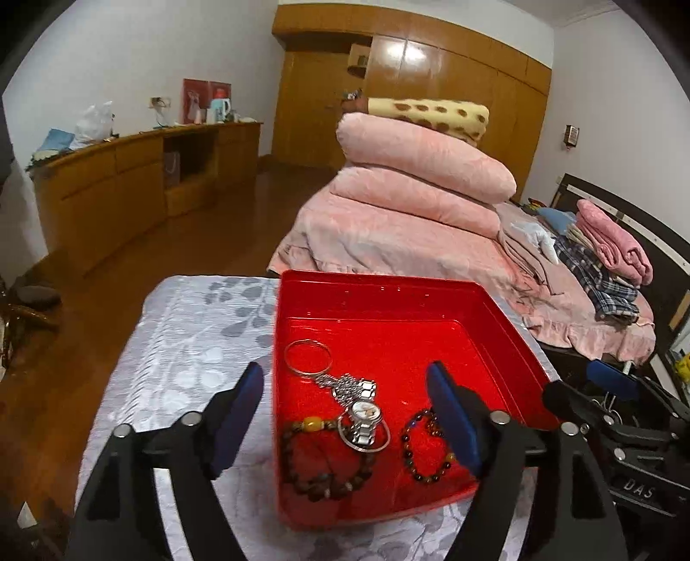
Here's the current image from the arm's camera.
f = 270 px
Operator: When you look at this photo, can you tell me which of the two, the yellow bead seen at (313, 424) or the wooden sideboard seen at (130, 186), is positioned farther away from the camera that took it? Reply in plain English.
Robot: Between the wooden sideboard seen at (130, 186) and the yellow bead seen at (313, 424), the one that lies farther from the camera is the wooden sideboard.
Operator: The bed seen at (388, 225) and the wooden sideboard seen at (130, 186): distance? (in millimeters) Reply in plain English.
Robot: As the crow flies, the bed seen at (388, 225) to the wooden sideboard seen at (130, 186) is 1384 mm.
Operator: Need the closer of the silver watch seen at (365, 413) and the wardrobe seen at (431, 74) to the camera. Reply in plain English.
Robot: Of the silver watch seen at (365, 413) and the wardrobe seen at (431, 74), the lower depth value goes to the silver watch.
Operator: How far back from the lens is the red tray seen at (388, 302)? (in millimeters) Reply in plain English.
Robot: Relative to the camera, the red tray seen at (388, 302) sits at a depth of 308 mm.
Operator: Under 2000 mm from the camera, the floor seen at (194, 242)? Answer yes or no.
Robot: yes
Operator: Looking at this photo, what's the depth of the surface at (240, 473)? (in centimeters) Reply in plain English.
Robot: The z-distance from the camera to the surface at (240, 473) is 16 cm.
